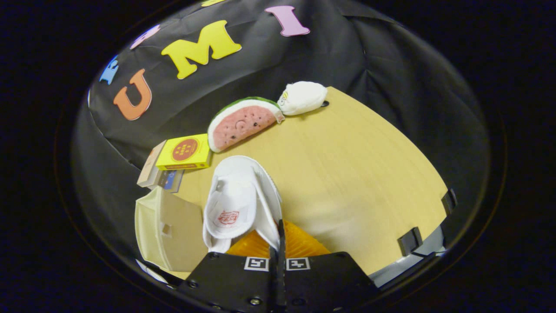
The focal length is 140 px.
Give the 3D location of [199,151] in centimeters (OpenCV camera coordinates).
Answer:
(-33.2, -3.6, 49.0)

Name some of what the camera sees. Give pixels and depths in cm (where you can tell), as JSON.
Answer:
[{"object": "watermelon-slice plush", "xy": [243, 121], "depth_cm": 45.6}, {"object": "cream storage box", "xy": [167, 230]}, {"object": "wooden table", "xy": [347, 174], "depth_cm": 33.0}, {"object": "yellow carton", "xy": [184, 152], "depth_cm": 47.9}, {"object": "white slipper", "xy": [236, 204]}, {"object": "white plush", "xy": [303, 98], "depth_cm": 44.7}]

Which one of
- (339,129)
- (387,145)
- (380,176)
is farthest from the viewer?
(339,129)

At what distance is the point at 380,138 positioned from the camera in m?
0.362

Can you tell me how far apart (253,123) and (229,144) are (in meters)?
0.125

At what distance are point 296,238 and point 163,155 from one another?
0.660 m

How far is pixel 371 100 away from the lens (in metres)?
0.791

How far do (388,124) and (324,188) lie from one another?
37.2 cm

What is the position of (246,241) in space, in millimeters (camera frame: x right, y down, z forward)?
(-30, 78, 94)

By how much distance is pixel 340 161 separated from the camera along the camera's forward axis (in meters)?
0.359

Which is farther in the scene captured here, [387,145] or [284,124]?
[284,124]

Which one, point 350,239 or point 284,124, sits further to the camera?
point 284,124

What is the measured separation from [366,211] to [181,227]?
0.440 meters

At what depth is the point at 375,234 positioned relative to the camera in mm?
206

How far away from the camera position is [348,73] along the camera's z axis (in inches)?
26.62

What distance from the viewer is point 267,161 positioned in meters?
0.431

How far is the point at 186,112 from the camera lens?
58.7 cm

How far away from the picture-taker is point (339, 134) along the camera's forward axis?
422 mm
